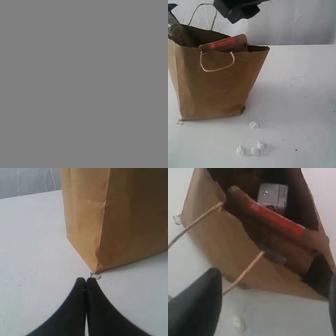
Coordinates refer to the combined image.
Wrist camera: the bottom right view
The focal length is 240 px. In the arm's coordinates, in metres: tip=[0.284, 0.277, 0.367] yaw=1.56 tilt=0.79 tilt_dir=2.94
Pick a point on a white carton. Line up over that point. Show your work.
White carton: pixel (273, 197)
Going straight down, the gripper lands at: (235, 320)
Gap right in the image: about 0.030 m
Gap up in the image: about 0.156 m
Image right, in the arm's axes = (cos(yaw), sin(yaw)) = (cos(1.56), sin(1.56)) = (0.011, 1.000)
Image up, in the arm's axes = (-sin(yaw), cos(yaw)) = (-1.000, 0.011)
Move = gap right * image right + gap up * image up = 0.030 * (0.011, 1.000) + 0.156 * (-1.000, 0.011) = (-0.156, 0.032) m
Target = tip + move = (0.284, 0.277) + (-0.156, 0.032) = (0.128, 0.309) m
Length of the move = sqrt((-0.156)^2 + 0.032^2) = 0.159 m
Lined up already (within 0.02 m)? 0.159 >= 0.02, so no
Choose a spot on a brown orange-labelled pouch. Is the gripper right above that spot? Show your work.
Brown orange-labelled pouch: pixel (276, 219)
Going straight down, the gripper lands at: (235, 320)
Gap right in the image: about 0.021 m
Gap up in the image: about 0.089 m
Image right, in the arm's axes = (cos(yaw), sin(yaw)) = (cos(1.56), sin(1.56)) = (0.011, 1.000)
Image up, in the arm's axes = (-sin(yaw), cos(yaw)) = (-1.000, 0.011)
Move = gap right * image right + gap up * image up = 0.021 * (0.011, 1.000) + 0.089 * (-1.000, 0.011) = (-0.089, 0.022) m
Target = tip + move = (0.284, 0.277) + (-0.089, 0.022) = (0.195, 0.299) m
Length of the move = sqrt((-0.089)^2 + 0.022^2) = 0.092 m
Lined up (within 0.02 m)? 0.092 >= 0.02, so no
